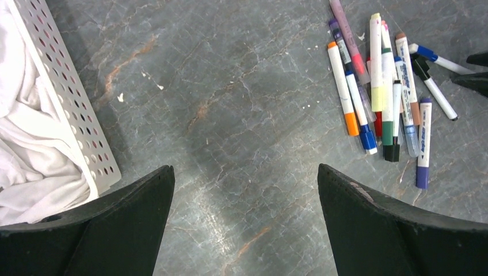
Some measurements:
The blue cap located at (422,171) — how far ahead of the fingertips along the approach axis (centimeters)? Answer in a sentence.
=> I'd say 9.5 cm.
How far forward along the tool axis does the white perforated tray located at (38,29) sit relative to the gripper's fingertips (centimeters)? Tell me briefly.
=> 14.8 cm.
how much to nudge the hand left or right for the blue cap located at (422,171)
Use centimeters. Tell me briefly.
=> 23.8 cm to the right.
How far across, left or right, is the white perforated tray located at (38,29) from the jaws (centimeters)? Tell me briefly.
=> Best guess: 19.4 cm to the left.
